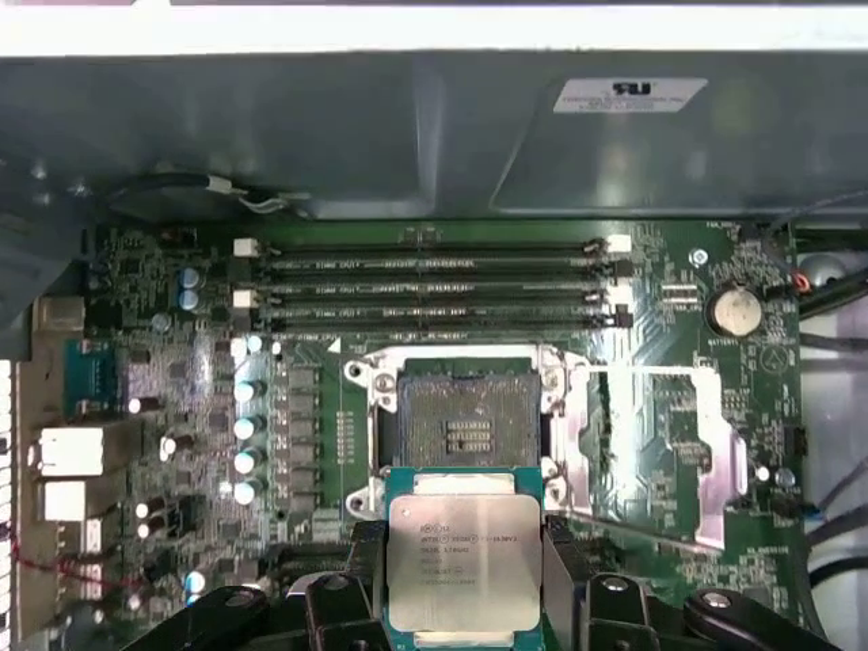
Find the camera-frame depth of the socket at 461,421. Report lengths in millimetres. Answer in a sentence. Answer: The socket at 461,421 has a depth from the camera of 224 mm.
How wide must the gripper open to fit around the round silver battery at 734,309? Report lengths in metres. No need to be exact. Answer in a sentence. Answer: The estimated width of the round silver battery at 734,309 is 0.02 m.
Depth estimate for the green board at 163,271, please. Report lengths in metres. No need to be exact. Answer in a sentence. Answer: Measured from the camera, the green board at 163,271 is 0.23 m away.
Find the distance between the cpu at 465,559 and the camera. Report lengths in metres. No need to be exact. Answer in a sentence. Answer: Measured from the camera, the cpu at 465,559 is 0.15 m away.
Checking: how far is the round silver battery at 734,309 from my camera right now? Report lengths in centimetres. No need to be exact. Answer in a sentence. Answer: The range from the camera to the round silver battery at 734,309 is 22 cm.
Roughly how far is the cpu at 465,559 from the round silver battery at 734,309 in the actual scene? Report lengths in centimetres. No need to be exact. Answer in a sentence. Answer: The estimated distance from the round silver battery at 734,309 to the cpu at 465,559 is 16 cm.
